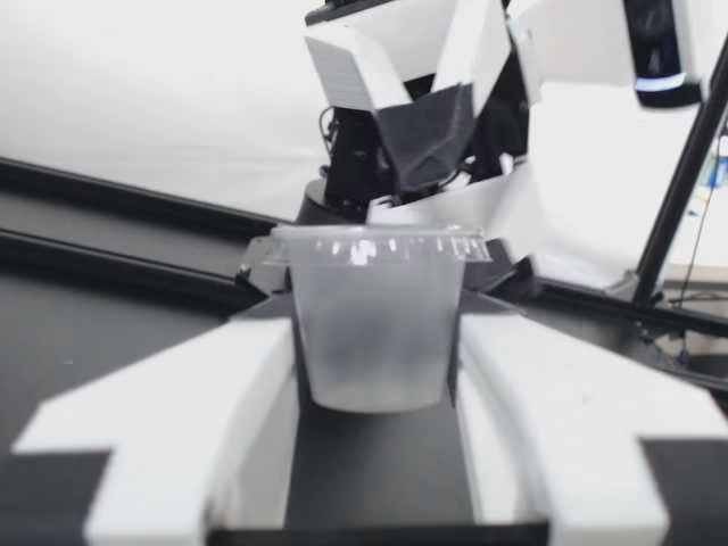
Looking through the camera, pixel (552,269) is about 830 mm away.
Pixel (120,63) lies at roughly 816 mm from the camera.
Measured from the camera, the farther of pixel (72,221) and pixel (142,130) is pixel (142,130).
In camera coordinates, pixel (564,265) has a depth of 847 mm.
